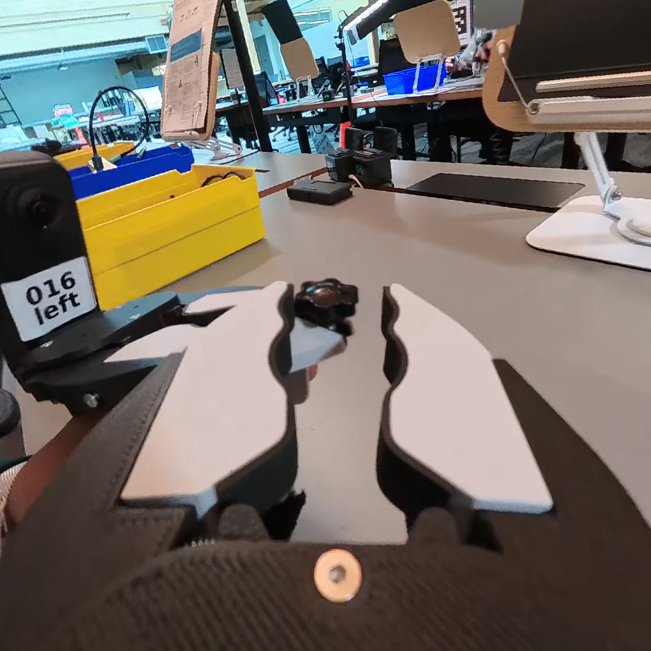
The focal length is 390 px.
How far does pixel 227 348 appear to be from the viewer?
0.10m

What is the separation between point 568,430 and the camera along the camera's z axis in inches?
3.00

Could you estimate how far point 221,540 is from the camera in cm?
6.0

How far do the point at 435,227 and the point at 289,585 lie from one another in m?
0.50

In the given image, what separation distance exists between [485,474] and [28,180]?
20.5 centimetres

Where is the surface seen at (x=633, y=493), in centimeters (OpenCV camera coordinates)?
(15.5, 8.3, 19.2)

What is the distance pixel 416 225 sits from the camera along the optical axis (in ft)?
1.71

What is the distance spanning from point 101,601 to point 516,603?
0.05m

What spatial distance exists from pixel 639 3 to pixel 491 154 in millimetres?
1749

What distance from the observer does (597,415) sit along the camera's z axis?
23.1cm

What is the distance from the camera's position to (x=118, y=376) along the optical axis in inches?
5.45

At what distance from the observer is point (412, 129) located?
2.42 m

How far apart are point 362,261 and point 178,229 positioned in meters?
0.24

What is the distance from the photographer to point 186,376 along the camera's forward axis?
8.9cm

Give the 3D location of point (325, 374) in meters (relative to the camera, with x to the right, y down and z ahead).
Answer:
(0.001, 0.037, 0.312)

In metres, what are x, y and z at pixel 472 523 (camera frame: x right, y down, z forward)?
(0.025, 0.032, 0.065)

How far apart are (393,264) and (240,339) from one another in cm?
36.3

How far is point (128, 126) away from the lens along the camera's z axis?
4.92 m
